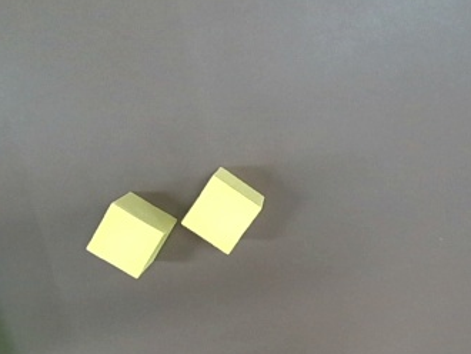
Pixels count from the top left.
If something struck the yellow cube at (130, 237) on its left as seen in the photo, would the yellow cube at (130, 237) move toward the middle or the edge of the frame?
the middle

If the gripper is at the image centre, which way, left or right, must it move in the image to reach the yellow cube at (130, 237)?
left

